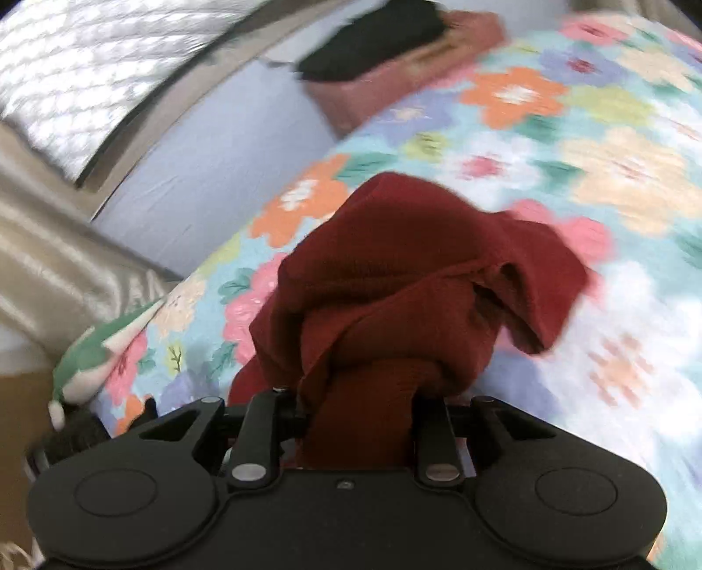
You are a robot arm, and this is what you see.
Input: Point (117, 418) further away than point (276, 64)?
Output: no
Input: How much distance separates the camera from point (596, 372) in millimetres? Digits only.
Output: 186
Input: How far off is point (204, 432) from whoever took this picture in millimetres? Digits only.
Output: 72
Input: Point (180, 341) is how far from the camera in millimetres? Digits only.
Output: 470
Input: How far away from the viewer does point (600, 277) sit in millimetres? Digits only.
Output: 208
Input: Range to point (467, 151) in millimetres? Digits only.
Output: 344
